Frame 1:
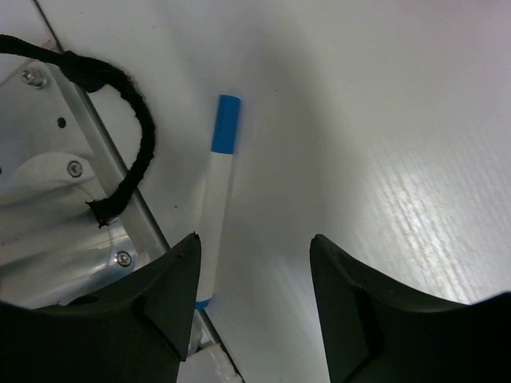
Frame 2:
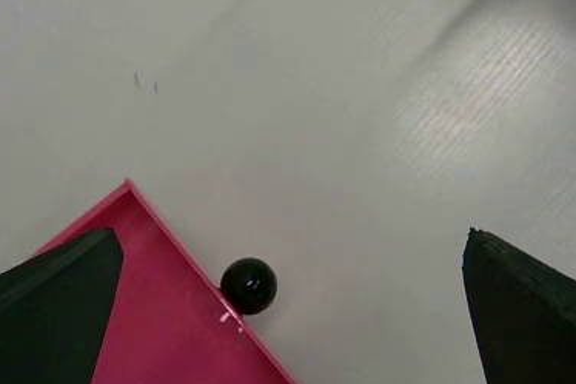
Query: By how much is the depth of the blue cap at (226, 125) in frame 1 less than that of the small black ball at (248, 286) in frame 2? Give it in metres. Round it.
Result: 0.15
